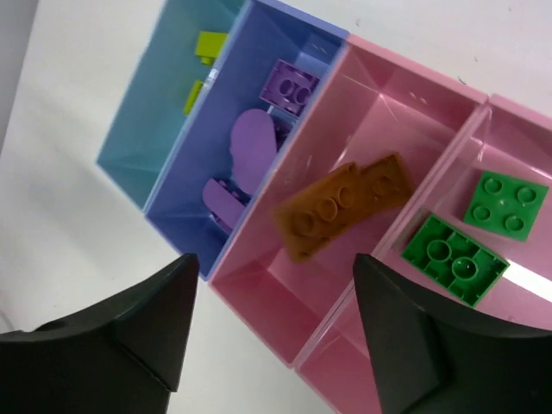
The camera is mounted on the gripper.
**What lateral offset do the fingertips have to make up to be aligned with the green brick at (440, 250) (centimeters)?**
Right 9.4 cm.

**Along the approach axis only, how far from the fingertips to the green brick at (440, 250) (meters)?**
About 0.028 m.

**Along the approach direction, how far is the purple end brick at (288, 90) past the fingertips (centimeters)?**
About 14.6 cm.

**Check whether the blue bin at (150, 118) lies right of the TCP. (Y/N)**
N.

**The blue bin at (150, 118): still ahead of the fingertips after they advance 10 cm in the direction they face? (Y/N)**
Y.

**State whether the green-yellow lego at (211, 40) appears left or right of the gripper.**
Left.

